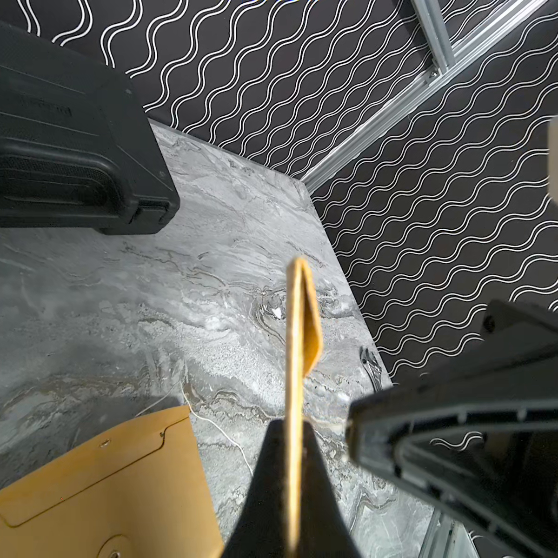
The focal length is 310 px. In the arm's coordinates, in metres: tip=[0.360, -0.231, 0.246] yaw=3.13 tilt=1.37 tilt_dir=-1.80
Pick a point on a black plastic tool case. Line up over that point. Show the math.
Black plastic tool case: pixel (4, 132)
Going straight down, the gripper lands at: (37, 529)
Error right in the picture ~ -0.151 m
Error up in the picture ~ 0.196 m
Picture right, in the arm's axes = (cos(yaw), sin(yaw)) = (cos(3.13), sin(3.13)) = (-1.000, 0.012)
Picture up, in the arm's axes = (-sin(yaw), cos(yaw)) = (-0.012, -1.000)
Move = error right * picture right + error up * picture up = -0.151 * (-1.000, 0.012) + 0.196 * (-0.012, -1.000) = (0.149, -0.198) m
Goal = tip + move = (0.360, -0.231) + (0.149, -0.198) = (0.509, -0.429) m
Distance to move = sqrt(0.149**2 + (-0.198)**2) = 0.248 m
Lined up already (within 0.02 m)? 0.248 >= 0.02, so no
